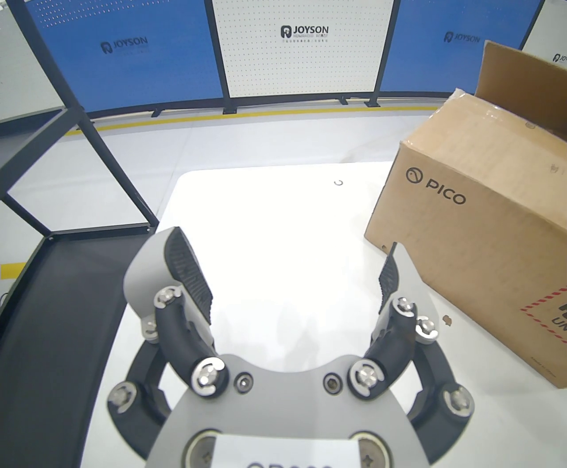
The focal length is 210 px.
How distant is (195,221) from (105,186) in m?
1.509

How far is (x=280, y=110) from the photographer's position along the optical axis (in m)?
2.071

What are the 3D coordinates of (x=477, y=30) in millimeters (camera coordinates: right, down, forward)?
(1748, -1887, 1664)

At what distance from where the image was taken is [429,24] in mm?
1649

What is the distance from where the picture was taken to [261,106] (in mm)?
2138

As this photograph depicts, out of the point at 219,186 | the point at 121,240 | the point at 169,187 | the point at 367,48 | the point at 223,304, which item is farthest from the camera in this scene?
the point at 367,48

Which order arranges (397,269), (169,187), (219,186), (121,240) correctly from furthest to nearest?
(169,187)
(121,240)
(219,186)
(397,269)

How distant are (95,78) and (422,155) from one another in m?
2.748

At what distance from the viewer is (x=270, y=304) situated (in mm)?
285

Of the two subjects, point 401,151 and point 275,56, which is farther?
point 275,56

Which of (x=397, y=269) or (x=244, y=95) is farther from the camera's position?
(x=244, y=95)

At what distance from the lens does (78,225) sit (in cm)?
117.1

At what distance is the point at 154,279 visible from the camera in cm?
8.4

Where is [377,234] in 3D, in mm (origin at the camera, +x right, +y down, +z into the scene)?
(135, 0, 320)

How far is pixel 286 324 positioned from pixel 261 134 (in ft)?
5.961

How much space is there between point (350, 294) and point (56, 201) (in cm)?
192.9

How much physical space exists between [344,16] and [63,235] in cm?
234.6

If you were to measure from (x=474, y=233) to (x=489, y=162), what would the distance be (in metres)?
0.071

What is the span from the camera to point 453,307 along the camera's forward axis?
0.273 m

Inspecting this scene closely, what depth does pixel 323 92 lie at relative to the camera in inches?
81.29

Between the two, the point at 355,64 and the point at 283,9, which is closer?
the point at 283,9

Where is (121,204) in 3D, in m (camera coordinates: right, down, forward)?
(-1.044, -0.186, 1.276)

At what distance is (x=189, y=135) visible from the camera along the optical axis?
5.963 feet
